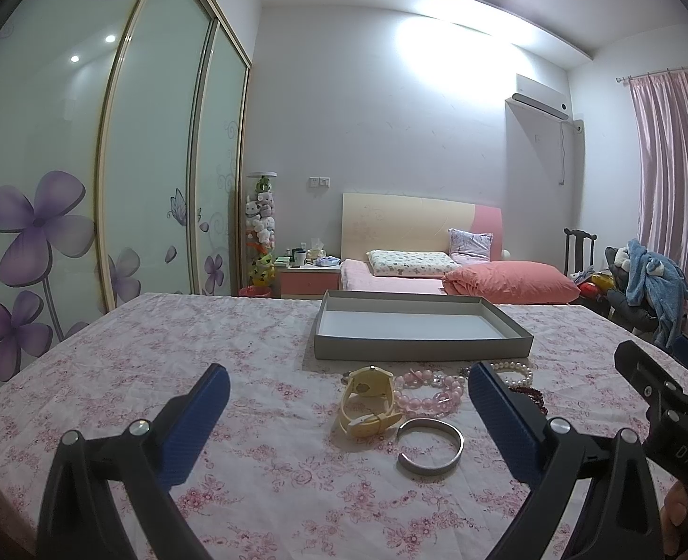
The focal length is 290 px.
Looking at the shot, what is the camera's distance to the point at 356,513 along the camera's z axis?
0.154 metres

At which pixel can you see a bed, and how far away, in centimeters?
(398, 280), 188.6 centimeters

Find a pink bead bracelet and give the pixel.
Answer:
(429,394)

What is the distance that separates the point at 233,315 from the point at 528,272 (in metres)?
1.442

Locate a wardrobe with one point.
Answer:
(45, 190)

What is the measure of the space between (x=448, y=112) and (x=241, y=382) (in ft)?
8.854

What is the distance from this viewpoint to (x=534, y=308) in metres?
0.591

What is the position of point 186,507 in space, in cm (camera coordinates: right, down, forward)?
(-11.5, 16.2, 13.6)

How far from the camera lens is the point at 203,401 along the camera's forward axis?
8.2 cm

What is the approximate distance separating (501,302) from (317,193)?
166.9cm

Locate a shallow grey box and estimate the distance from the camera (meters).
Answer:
[422, 349], 0.362 meters

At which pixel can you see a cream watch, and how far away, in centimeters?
[367, 400], 28.9 centimeters

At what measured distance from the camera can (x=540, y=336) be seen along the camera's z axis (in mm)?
436

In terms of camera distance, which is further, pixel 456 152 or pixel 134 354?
pixel 456 152

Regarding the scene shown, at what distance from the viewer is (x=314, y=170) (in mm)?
2275

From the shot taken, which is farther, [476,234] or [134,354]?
[476,234]

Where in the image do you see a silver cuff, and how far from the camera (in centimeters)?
(430, 445), 22.2 centimeters

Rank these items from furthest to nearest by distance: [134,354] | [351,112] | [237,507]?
[351,112]
[134,354]
[237,507]

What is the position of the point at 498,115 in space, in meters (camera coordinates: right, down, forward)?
(1.477, -1.597, 2.179)

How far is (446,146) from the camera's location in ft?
7.390

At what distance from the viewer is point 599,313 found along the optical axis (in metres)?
1.718

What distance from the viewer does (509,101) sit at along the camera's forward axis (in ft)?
6.976

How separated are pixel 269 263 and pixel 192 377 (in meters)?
1.971
